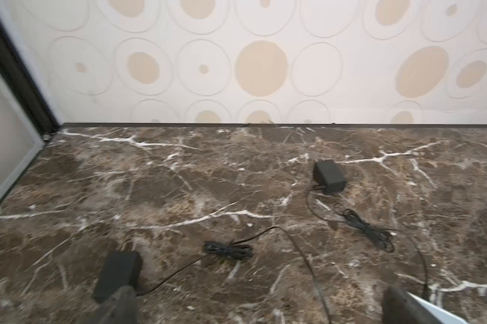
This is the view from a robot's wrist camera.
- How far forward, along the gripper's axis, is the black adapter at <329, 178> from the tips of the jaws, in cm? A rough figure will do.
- 28 centimeters.
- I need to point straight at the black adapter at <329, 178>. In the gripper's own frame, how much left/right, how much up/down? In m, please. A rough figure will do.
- 0.11 meters to the right, then 0.12 meters down.
